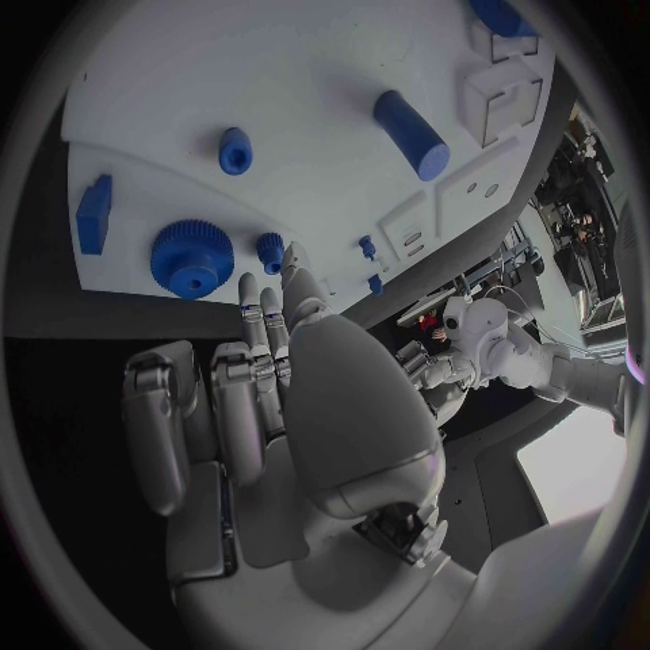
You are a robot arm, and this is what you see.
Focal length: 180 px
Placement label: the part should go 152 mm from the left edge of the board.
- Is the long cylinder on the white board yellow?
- No, the long cylinder is blue.
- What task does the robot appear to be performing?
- Handling blue parts on a white board
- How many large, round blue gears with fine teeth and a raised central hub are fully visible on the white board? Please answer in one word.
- One
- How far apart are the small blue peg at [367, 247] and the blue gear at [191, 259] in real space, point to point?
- Just about 15.5 cm.
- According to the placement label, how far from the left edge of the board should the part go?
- 152 mm
